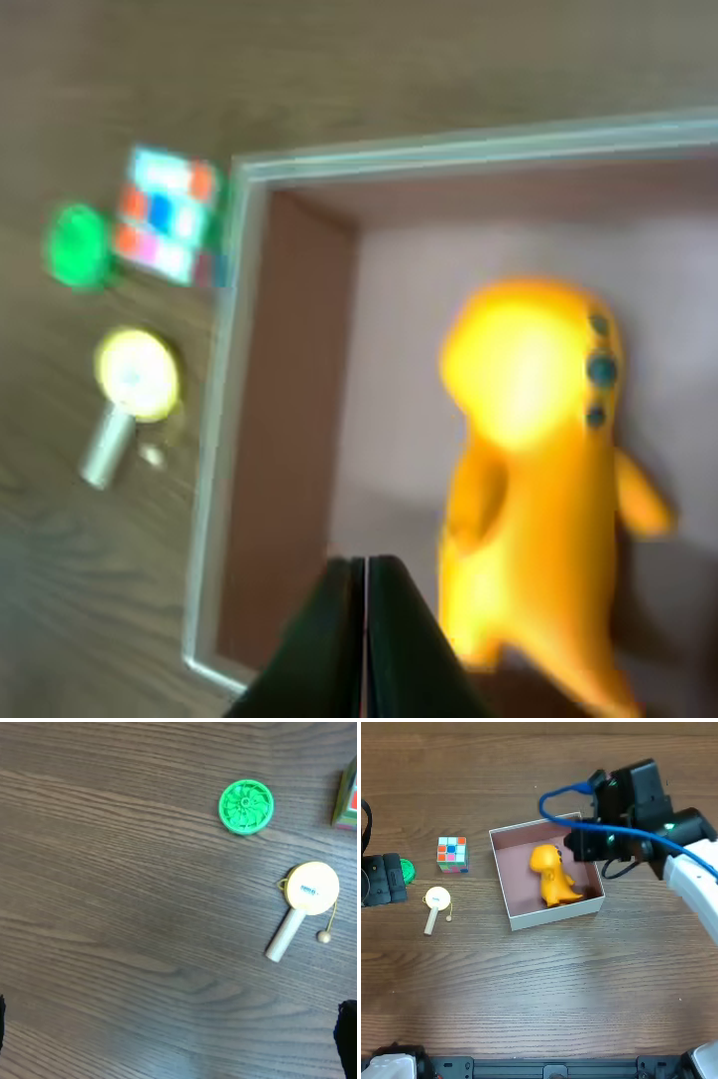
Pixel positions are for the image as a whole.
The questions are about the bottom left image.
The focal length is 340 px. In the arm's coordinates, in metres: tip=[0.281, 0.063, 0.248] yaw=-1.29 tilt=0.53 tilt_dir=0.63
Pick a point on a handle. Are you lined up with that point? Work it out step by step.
Handle: pixel (287, 934)
Spot straight below the gripper: (220, 935)
Offset right in the picture ≈ 0.063 m
Offset up in the picture ≈ 0.004 m
Picture right, in the arm's axes = (cos(yaw), sin(yaw)) = (cos(-1.29), sin(-1.29)) = (0.277, -0.961)
Picture up, in the arm's axes = (-sin(yaw), cos(yaw)) = (0.961, 0.277)
Move = offset right × picture right + offset up × picture up = 0.063 × (0.277, -0.961) + 0.004 × (0.961, 0.277) = (0.021, -0.059) m
Goal = tip + move = (0.281, 0.063) + (0.021, -0.059) = (0.302, 0.004) m
Distance to move = √(0.021² + (-0.059)²) = 0.063 m
Lined up (within 0.02 m)? 0.063 ≥ 0.02, so no
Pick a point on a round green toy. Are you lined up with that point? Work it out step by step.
Round green toy: pixel (246, 808)
Spot straight below the gripper: (220, 935)
Offset right in the picture ≈ 0.025 m
Offset up in the picture ≈ 0.122 m
Picture right, in the arm's axes = (cos(yaw), sin(yaw)) = (cos(-1.29), sin(-1.29)) = (0.277, -0.961)
Picture up, in the arm's axes = (-sin(yaw), cos(yaw)) = (0.961, 0.277)
Move = offset right × picture right + offset up × picture up = 0.025 × (0.277, -0.961) + 0.122 × (0.961, 0.277) = (0.124, 0.010) m
Goal = tip + move = (0.281, 0.063) + (0.124, 0.010) = (0.405, 0.073) m
Distance to move = √(0.124² + 0.010²) = 0.124 m
Lined up (within 0.02 m)? 0.124 ≥ 0.02, so no
